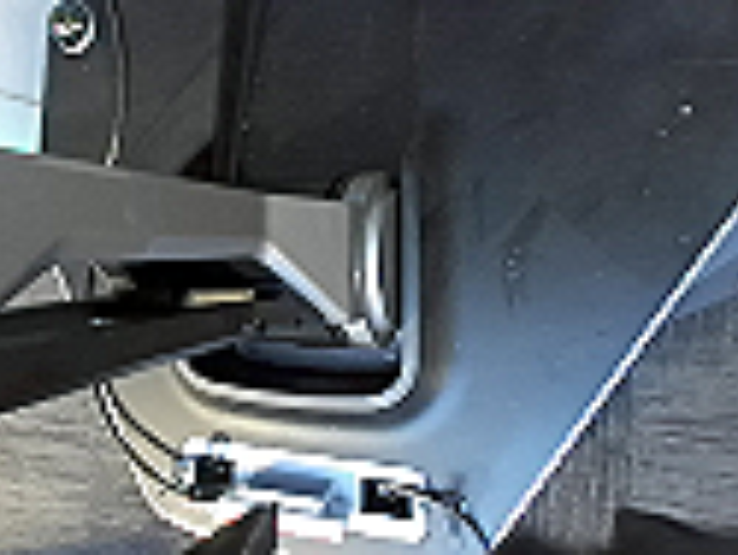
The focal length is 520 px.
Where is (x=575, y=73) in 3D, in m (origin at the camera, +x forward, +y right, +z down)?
(0.379, 0.151, -0.149)

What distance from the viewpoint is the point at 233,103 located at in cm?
49.2

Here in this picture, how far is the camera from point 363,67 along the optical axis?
467 mm

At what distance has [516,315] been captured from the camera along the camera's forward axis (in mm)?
382

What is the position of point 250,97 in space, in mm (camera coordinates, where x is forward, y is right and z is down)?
(501, -115, -176)

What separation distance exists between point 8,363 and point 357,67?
15.76 inches

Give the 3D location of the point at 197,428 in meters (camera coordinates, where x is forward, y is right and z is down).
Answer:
(0.462, -0.155, 0.137)

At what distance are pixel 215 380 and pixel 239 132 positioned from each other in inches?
9.25

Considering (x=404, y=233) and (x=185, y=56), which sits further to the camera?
(x=185, y=56)

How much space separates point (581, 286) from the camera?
37.0cm

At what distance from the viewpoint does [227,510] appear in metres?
0.436

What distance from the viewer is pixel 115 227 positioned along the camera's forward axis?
169 millimetres

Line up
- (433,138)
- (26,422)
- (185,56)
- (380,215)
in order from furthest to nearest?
(26,422), (185,56), (433,138), (380,215)

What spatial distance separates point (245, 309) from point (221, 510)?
0.265 m

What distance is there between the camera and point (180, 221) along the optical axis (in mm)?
199

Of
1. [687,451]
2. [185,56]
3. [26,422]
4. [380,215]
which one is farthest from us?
[26,422]

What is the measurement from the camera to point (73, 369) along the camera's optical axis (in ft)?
0.540

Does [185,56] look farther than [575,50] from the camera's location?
Yes

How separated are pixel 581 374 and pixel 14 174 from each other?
0.350m

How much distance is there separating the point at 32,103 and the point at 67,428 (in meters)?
0.594

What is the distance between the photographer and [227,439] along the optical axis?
0.451 meters

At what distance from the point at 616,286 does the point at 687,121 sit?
4.78 inches

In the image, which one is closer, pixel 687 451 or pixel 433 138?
pixel 433 138
